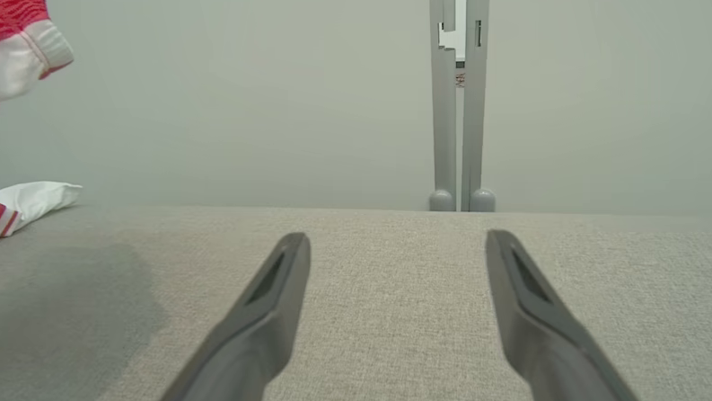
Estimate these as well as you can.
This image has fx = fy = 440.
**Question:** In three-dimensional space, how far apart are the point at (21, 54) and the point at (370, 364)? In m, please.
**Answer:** 0.233 metres

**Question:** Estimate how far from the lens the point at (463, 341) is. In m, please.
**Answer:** 0.259 metres

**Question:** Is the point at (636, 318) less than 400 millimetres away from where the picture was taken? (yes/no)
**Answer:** yes

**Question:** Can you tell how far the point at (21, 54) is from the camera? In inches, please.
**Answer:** 8.3 inches

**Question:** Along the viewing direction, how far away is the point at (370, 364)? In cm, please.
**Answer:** 25.0 centimetres

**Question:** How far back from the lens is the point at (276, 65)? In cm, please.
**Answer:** 70.2 centimetres

